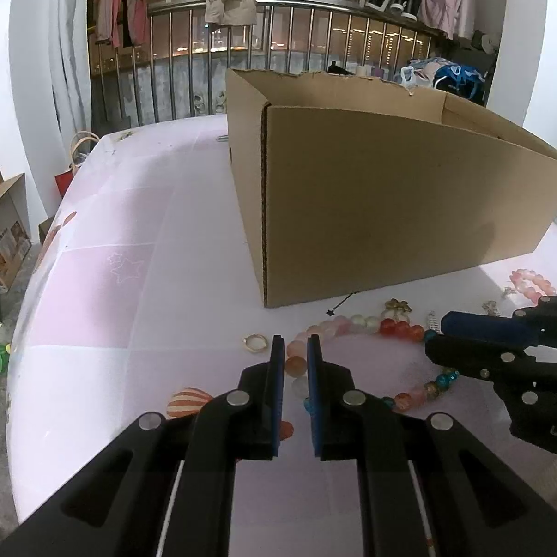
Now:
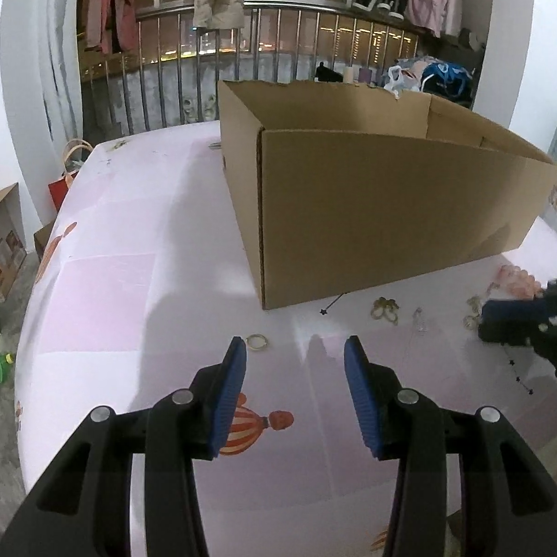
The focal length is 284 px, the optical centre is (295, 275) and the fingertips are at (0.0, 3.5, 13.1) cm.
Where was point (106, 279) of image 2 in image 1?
[102, 271]
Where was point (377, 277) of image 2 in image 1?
[388, 276]
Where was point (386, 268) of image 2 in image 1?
[397, 267]
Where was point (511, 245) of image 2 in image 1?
[526, 250]
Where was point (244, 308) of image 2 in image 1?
[244, 305]
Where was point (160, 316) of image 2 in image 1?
[154, 311]
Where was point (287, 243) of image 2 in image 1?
[294, 234]
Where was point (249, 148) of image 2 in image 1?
[254, 131]
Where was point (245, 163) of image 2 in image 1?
[250, 150]
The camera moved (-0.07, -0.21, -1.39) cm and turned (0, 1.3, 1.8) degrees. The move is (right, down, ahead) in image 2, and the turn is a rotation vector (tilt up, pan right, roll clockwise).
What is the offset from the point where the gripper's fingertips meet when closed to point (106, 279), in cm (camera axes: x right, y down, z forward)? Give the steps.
In image 1: (102, 271)
Lens distortion: too large to triangulate
Depth by eye ≈ 18.8 cm
Right of the camera ≈ -14.9 cm
Down from the camera ≈ 0.3 cm
Offset = (right, down, depth) − fingertips = (-14.9, 0.3, 18.8) − (0.0, 3.5, 13.1) = (-14.9, -3.2, 5.7) cm
Would the fingertips close on that exact spot? no
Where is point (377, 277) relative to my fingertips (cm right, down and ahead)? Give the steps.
In image 1: (388, 276)
Lens distortion: small
Without the rotation = (388, 276) rotated by (0, -1.3, -1.8) degrees = (381, 273)
Parallax in x = 381 − 377 = 4 px, too small to triangulate
Depth by eye ≈ 19.3 cm
Right of the camera = (x − centre x) × depth / focal length = (377 − 295) × 19.3 / 284 = 5.6 cm
Down from the camera = (y − centre y) × depth / focal length = (277 − 275) × 19.3 / 284 = 0.1 cm
Offset = (right, down, depth) − fingertips = (5.6, 0.1, 19.3) − (0.0, 3.5, 13.1) = (5.6, -3.4, 6.2) cm
Would the fingertips close on that exact spot? no
